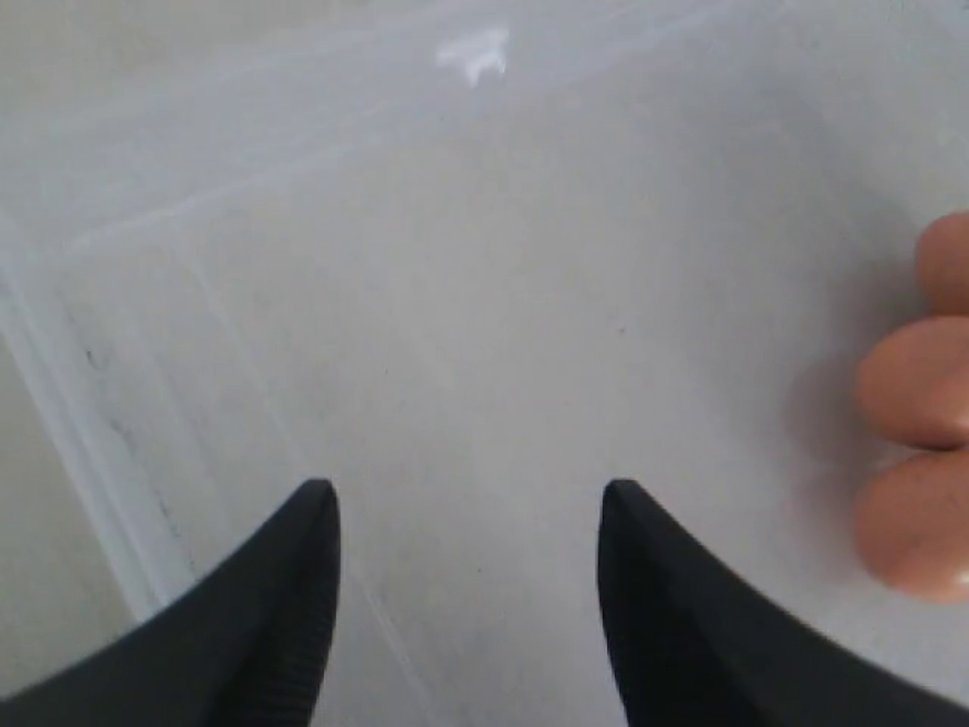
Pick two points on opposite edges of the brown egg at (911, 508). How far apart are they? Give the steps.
Real size ≈ 3.9 cm
Edges: (911, 458), (911, 594)
Size in pixels = 594 - 458 = 136 px
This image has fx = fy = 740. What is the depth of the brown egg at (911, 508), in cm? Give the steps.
Depth = focal length * real size / size in pixels = 740 * 3.9 / 136 = 21.2 cm
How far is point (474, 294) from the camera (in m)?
0.258
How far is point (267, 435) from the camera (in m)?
0.225
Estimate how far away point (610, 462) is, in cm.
24.5
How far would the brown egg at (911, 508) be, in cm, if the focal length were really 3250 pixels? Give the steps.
Depth = focal length * real size / size in pixels = 3250 * 3.9 / 136 = 93.2 cm
